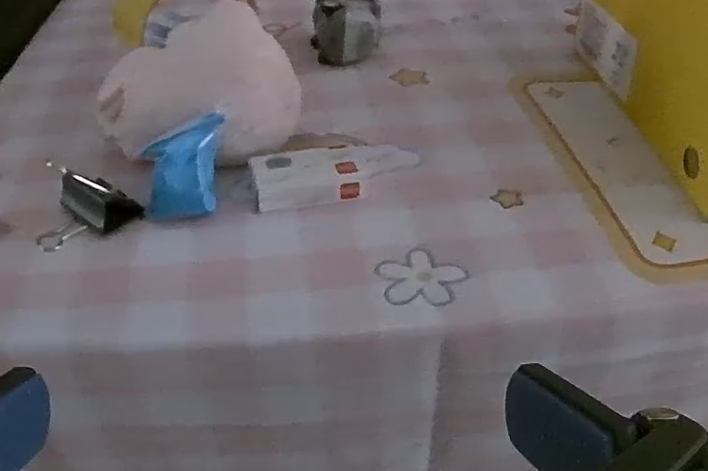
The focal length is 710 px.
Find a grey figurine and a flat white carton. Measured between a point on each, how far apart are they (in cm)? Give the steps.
Grey figurine: at (345, 23), depth ≈ 45.4 cm
Flat white carton: at (311, 183), depth ≈ 34.5 cm
Gap across the image ≈ 11.2 cm
Depth gap = 45.4 - 34.5 = 10.9 cm
Distance = sqrt(gap across the image^2 + depth gap^2) = sqrt(11.2^2 + 10.9^2) = 15.6 cm
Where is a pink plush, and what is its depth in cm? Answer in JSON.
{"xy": [203, 94], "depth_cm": 34.0}
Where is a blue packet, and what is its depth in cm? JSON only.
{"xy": [184, 174], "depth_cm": 33.3}
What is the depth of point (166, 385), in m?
0.291
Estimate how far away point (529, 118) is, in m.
0.408
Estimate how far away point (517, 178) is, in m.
0.358
